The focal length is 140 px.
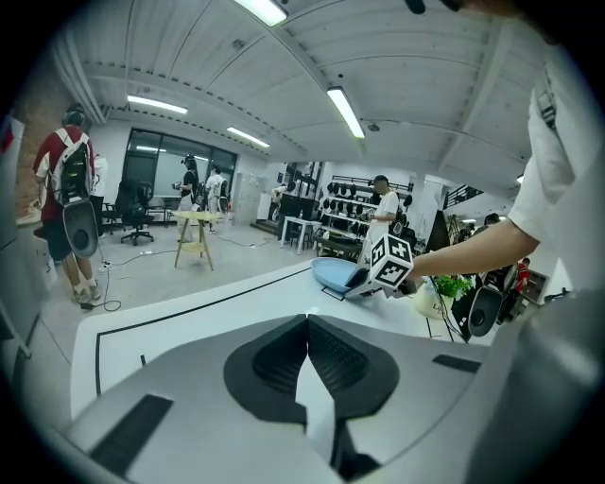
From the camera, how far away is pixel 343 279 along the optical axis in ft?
1.665

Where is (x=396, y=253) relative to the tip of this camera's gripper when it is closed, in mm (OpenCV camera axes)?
(162, -35, 133)

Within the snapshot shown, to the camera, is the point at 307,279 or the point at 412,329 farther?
the point at 307,279

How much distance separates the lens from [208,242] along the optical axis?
2.627 meters

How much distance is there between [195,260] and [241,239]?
1.491 m

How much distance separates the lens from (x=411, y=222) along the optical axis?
2.956 metres

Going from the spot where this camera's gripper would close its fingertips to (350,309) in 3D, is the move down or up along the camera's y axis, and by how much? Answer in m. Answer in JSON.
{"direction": "down", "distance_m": 0.116}

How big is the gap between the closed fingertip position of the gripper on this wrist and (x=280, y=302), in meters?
0.239

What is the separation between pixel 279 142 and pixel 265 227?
2.692m

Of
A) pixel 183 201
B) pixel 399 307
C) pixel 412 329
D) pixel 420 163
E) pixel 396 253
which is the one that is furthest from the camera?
pixel 420 163

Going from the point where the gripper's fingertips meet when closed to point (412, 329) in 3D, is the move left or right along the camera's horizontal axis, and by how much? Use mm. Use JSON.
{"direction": "right", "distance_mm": 264}

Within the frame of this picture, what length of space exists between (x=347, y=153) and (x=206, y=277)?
14.636ft

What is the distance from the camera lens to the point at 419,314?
0.345 metres

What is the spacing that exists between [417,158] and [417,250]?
7.586ft

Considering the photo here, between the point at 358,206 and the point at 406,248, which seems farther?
the point at 358,206

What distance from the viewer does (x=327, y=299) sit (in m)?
0.373

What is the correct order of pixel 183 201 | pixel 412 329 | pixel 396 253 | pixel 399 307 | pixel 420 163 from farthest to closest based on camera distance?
pixel 420 163 → pixel 183 201 → pixel 399 307 → pixel 412 329 → pixel 396 253

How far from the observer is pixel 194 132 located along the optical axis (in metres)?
2.853

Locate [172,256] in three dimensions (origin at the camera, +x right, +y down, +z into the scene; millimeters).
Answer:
(-2055, 192, 1737)

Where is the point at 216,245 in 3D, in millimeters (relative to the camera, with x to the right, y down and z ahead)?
(-1801, 21, 2602)

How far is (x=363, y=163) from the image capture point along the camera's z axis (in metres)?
3.785

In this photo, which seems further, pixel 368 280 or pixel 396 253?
pixel 368 280

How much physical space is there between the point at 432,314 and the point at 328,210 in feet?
11.635

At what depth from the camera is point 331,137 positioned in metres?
2.990

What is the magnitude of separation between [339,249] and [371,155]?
3.352 meters

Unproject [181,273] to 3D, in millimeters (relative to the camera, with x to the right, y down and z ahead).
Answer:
(-1566, 370, 1447)

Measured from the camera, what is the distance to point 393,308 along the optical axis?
14.60 inches
